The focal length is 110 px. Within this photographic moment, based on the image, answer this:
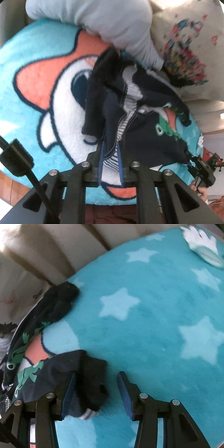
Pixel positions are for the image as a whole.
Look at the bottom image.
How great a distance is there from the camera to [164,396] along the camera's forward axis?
96 mm

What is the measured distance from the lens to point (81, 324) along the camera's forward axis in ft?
0.558

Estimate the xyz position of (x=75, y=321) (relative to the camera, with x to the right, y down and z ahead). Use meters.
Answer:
(-0.059, -0.024, 0.178)

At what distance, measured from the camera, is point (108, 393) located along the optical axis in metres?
0.120

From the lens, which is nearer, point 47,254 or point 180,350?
point 180,350

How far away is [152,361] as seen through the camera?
11.4 cm

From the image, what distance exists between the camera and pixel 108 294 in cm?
16.8

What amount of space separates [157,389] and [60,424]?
0.159 meters

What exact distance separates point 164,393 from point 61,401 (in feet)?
0.320

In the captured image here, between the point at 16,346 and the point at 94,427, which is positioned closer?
the point at 94,427

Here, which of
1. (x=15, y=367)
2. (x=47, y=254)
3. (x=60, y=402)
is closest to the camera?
(x=60, y=402)

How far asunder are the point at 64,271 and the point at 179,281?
259mm

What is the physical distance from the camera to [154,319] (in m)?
0.128

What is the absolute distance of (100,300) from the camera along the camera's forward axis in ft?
0.557

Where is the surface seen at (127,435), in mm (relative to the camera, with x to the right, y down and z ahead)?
(23, 113, 92)

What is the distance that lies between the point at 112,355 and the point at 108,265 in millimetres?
171

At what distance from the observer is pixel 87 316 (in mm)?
171
